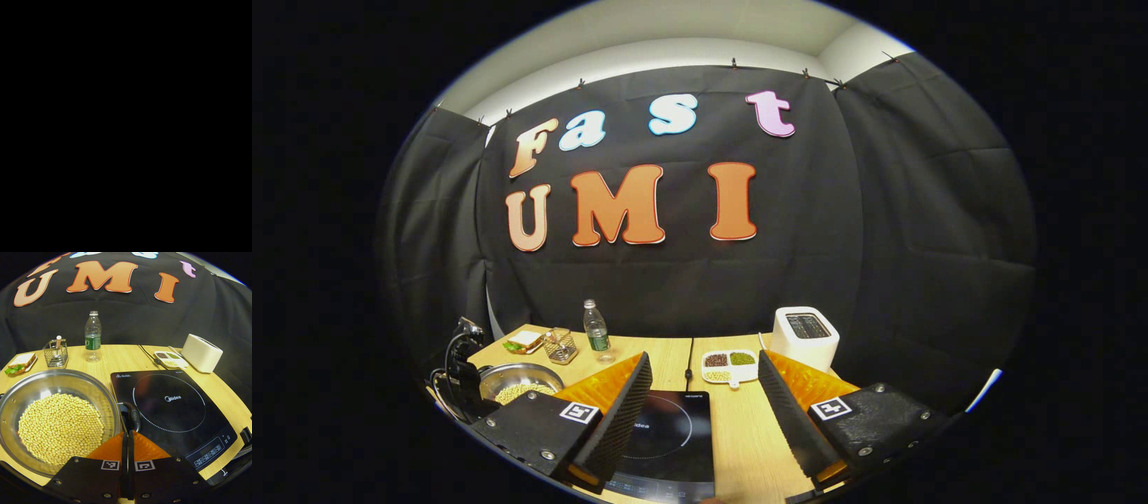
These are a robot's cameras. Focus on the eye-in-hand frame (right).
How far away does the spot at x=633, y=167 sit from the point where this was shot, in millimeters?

Roughly 749 mm

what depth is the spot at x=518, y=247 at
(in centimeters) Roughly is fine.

Roughly 75 cm

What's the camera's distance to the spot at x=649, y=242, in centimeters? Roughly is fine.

Roughly 79 cm

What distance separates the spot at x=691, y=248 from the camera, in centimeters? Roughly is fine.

Roughly 80 cm

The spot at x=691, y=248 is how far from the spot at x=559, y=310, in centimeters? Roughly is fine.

Roughly 67 cm

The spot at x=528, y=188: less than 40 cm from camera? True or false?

False

